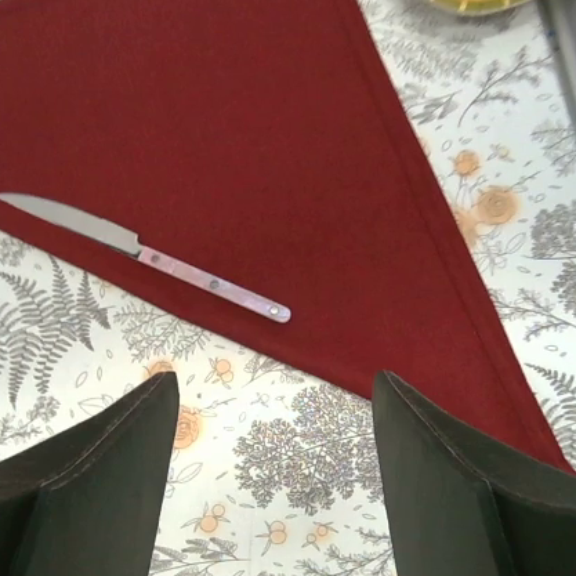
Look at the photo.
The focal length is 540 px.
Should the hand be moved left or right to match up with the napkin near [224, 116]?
Left
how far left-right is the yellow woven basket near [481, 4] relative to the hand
Right by 0.147 metres
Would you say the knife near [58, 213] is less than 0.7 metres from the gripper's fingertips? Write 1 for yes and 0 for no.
1
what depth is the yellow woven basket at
Roughly 0.388 metres
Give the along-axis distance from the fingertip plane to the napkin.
Roughly 0.296 metres
